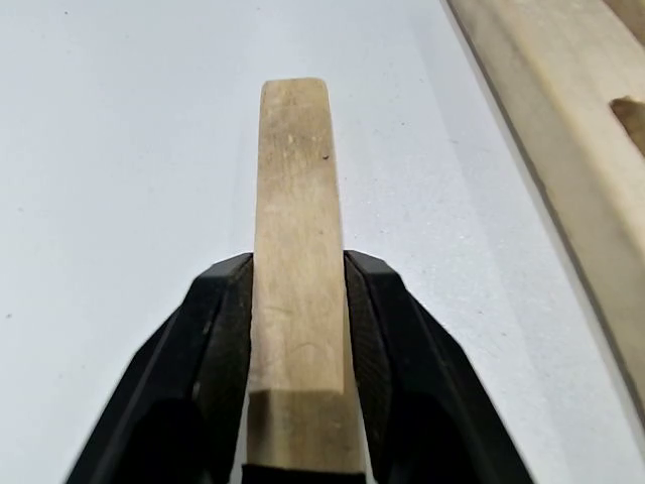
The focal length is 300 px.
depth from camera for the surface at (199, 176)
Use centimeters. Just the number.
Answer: 13.2
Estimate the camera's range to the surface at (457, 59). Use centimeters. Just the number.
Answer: 15.8
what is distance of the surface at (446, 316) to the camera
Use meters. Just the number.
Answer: 0.106
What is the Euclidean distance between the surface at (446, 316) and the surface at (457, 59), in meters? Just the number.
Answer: 0.135
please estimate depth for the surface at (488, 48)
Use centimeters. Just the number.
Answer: 14.8
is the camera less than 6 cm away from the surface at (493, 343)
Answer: No
